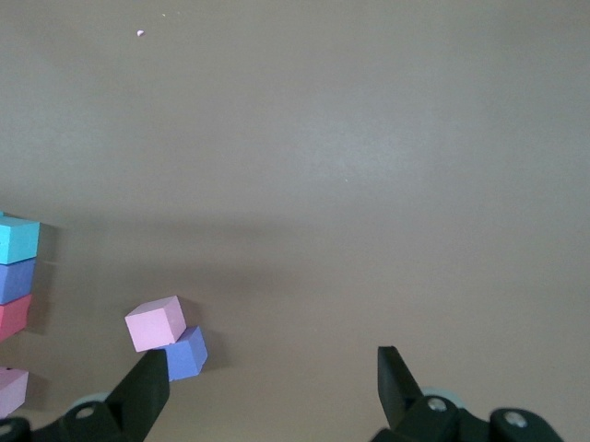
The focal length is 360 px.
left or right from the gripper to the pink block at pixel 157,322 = left
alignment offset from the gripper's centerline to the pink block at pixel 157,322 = left by 19.8 cm / down by 13.5 cm
